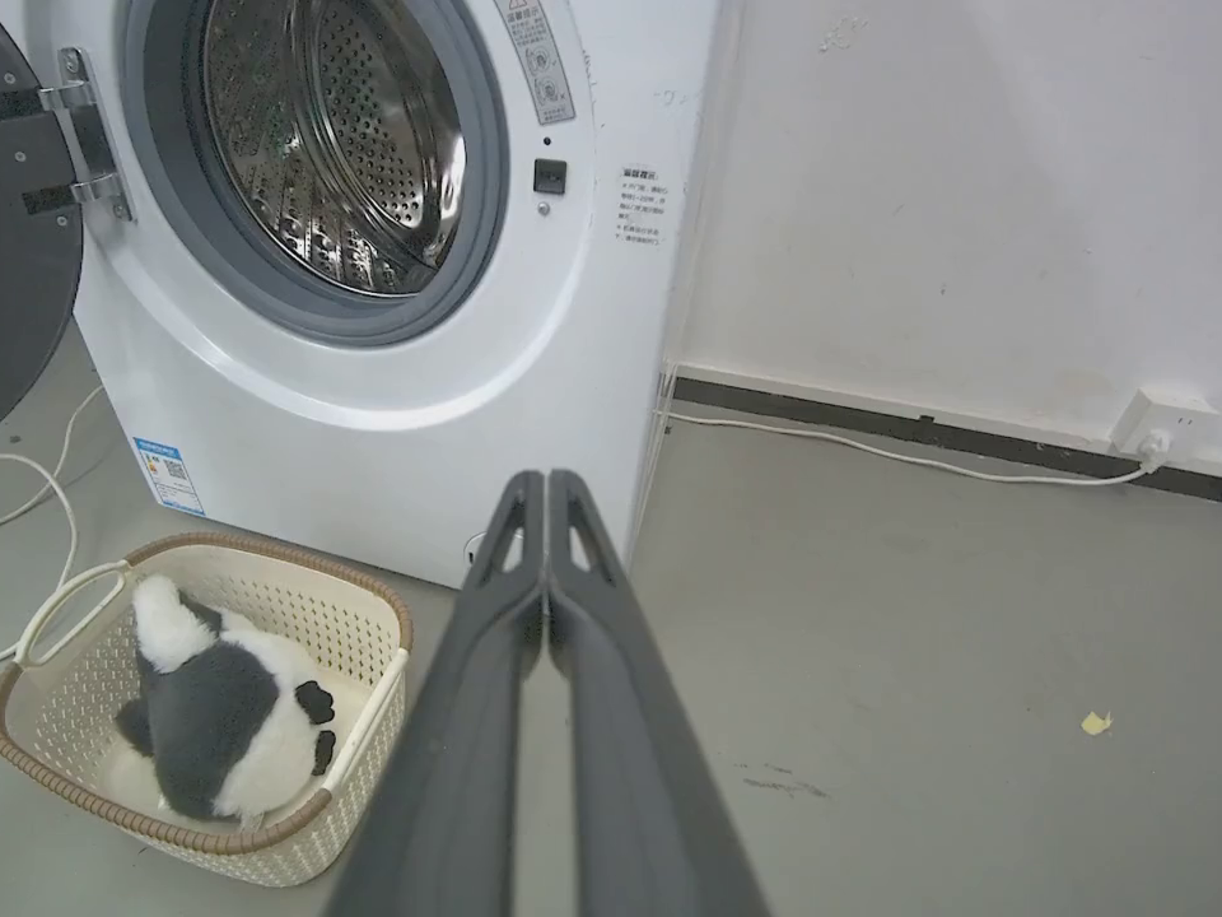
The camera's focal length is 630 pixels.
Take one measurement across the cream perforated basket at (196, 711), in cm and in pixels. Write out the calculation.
Physical span ~ 26.3 cm
Edge pixels: (138, 836), (275, 543)
Span in the image = sqrt((275 - 138)**2 + (836 - 543)**2) = 323 px
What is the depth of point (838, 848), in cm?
55.7
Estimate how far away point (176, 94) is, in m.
0.53
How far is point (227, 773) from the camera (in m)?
0.49
